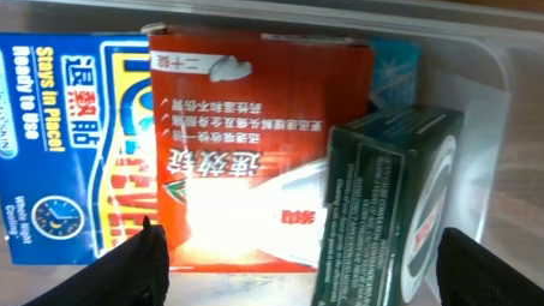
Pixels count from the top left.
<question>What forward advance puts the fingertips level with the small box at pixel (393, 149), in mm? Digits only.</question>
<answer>28</answer>
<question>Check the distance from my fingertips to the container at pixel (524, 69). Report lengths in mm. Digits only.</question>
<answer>155</answer>
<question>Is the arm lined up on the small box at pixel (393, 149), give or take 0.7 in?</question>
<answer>No.</answer>
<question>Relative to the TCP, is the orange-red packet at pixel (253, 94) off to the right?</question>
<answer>No.</answer>
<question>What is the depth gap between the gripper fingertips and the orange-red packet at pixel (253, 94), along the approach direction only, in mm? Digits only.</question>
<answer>50</answer>
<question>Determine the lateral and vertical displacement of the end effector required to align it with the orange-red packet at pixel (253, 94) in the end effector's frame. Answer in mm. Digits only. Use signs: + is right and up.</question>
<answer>(-16, 24)</answer>
